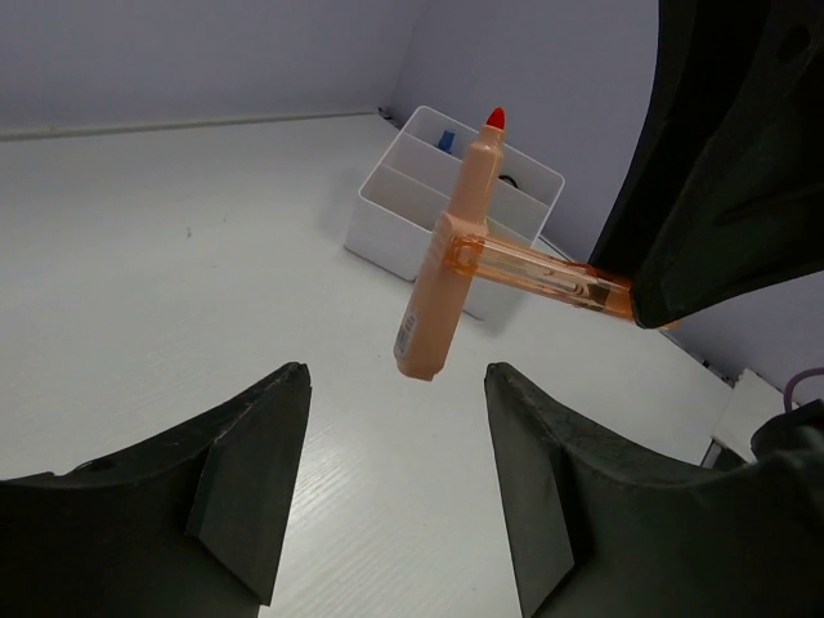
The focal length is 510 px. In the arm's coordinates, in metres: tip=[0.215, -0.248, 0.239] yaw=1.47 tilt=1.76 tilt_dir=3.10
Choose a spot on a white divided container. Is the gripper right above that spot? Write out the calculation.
White divided container: pixel (404, 193)
Where the gripper would land: (395, 370)
Offset right in the image ≈ 0.043 m
Offset up in the image ≈ 0.407 m
Image right, in the arm's axes = (cos(yaw), sin(yaw)) = (cos(1.47), sin(1.47)) = (0.101, 0.995)
Image up, in the arm's axes = (-sin(yaw), cos(yaw)) = (-0.995, 0.101)
Move = offset right · image right + offset up · image up = 0.043 · (0.101, 0.995) + 0.407 · (-0.995, 0.101) = (-0.401, 0.084) m
New position = tip + move = (0.215, -0.248) + (-0.401, 0.084) = (-0.186, -0.164) m
Distance to move = √((-0.401)² + 0.084²) = 0.410 m
Lined up (within 0.02 m)? 0.410 ≥ 0.02, so no
